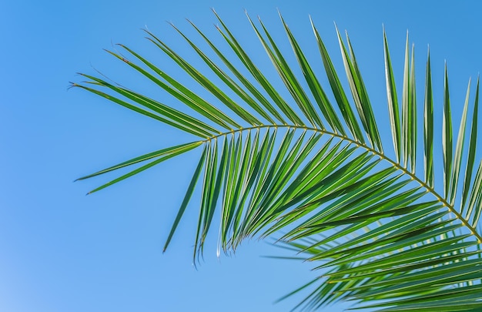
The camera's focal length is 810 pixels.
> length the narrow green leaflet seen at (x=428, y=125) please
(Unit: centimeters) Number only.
35.0
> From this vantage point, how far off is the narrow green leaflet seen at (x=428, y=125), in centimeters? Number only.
211.6
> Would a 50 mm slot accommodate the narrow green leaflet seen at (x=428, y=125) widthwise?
Yep
